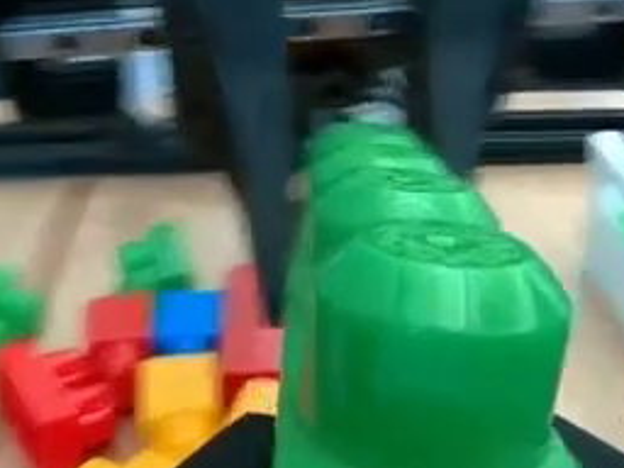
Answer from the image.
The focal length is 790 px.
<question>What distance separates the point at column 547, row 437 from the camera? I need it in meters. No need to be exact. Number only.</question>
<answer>0.08</answer>
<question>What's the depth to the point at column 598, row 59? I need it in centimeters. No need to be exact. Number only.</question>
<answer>21</answer>
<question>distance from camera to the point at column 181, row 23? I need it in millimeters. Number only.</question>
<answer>177</answer>
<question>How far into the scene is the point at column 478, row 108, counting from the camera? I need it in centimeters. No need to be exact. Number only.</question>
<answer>18</answer>
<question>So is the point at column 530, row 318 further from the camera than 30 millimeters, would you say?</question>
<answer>yep</answer>
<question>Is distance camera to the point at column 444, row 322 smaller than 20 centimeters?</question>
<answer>yep</answer>
